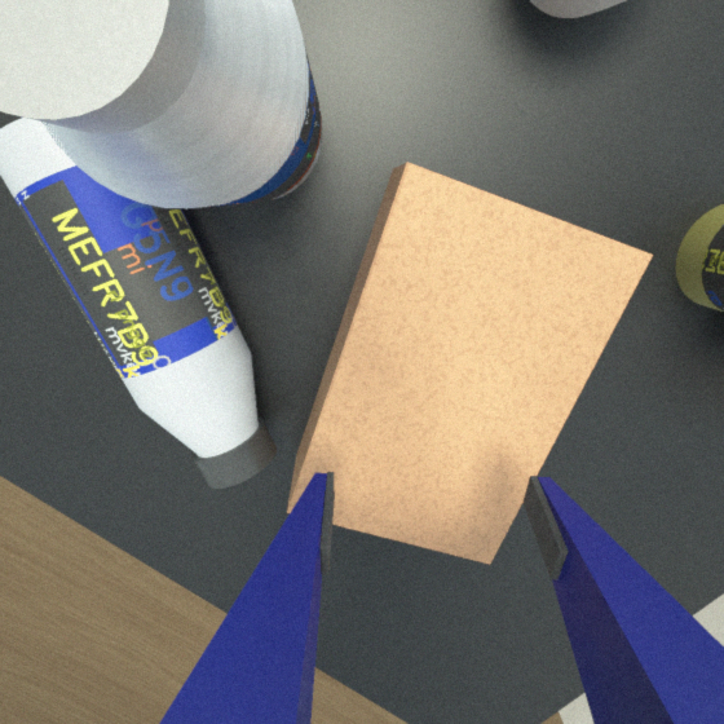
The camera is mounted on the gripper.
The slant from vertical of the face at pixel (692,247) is 0°.
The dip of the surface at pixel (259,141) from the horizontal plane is 65°.
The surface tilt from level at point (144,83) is 90°.
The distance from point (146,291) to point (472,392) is 11 cm.
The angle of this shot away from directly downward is 20°.
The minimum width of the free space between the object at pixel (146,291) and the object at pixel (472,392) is 1 cm.
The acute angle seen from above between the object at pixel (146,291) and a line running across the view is 69°.
